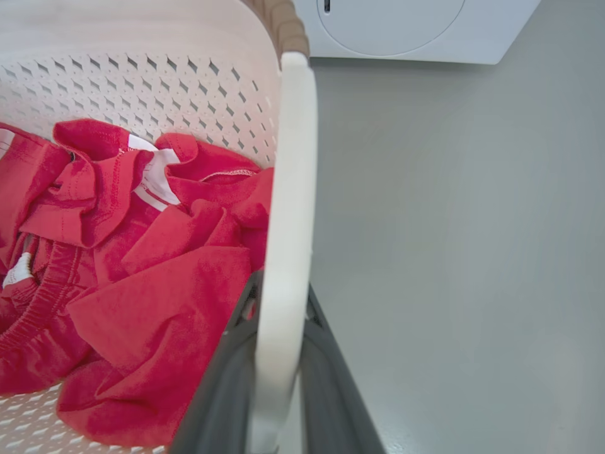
The camera sees point (x=564, y=337) at a depth of 210 mm.
Weighing point (x=79, y=374) against point (x=532, y=214) for camera distance, the nearer is point (x=79, y=374).
In camera coordinates, point (x=113, y=41) has a depth of 170 mm.
From the viewpoint of this photo, point (x=597, y=335) is 208 mm away.
The real-world distance between point (x=79, y=374) and point (x=532, y=214) is approximately 315 mm.
Of point (x=571, y=200) and point (x=167, y=396), the more distant from the viewpoint is point (x=571, y=200).
In the real scene, point (x=113, y=41) and point (x=571, y=200) are separated by 314 mm, point to point.
